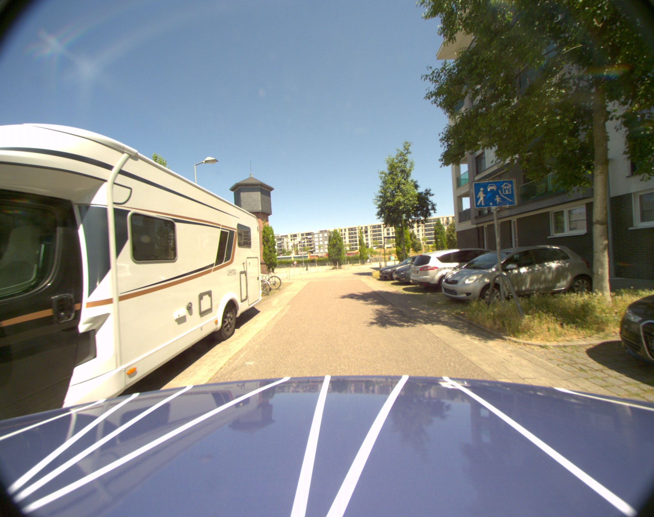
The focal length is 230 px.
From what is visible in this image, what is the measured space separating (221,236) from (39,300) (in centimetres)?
278

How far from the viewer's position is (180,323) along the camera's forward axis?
3.11m

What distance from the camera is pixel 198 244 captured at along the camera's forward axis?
3627mm

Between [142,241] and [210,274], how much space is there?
1.36 meters

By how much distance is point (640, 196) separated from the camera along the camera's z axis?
7856 millimetres

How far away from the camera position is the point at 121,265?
7.40ft

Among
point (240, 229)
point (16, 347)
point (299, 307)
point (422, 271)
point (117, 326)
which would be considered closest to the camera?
point (16, 347)

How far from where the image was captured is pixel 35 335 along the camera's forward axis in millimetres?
1693

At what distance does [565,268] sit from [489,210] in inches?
124

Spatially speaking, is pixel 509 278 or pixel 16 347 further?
pixel 509 278

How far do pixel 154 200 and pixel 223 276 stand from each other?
2013 mm

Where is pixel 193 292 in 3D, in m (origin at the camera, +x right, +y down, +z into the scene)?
(-2.02, 0.47, 3.44)

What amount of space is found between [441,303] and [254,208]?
40812 millimetres

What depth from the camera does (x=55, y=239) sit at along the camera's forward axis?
1856 mm

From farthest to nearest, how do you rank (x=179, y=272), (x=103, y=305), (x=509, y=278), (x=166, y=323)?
1. (x=509, y=278)
2. (x=179, y=272)
3. (x=166, y=323)
4. (x=103, y=305)

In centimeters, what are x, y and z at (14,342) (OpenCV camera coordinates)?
(-218, 56, 159)

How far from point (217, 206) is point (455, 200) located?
1998 cm

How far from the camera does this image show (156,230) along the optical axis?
275 centimetres

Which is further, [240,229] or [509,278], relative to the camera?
[509,278]

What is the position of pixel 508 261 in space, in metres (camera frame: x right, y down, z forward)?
(4.89, 0.02, 6.24)

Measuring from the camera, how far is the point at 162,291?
9.28 feet

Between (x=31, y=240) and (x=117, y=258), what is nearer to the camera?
(x=31, y=240)

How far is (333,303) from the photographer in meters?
8.52
